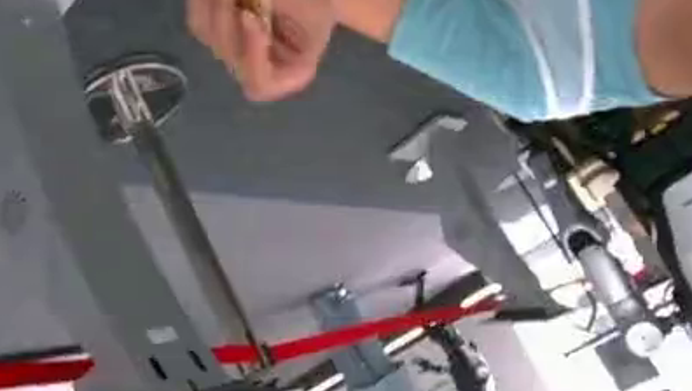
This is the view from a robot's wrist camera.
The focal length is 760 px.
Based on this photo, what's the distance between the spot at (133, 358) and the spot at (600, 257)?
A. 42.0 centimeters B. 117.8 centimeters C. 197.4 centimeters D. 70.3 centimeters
B
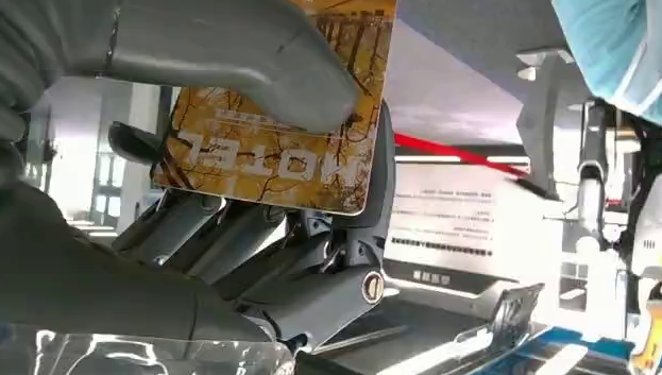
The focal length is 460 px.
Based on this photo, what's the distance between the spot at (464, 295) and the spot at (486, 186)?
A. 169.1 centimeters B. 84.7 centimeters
A
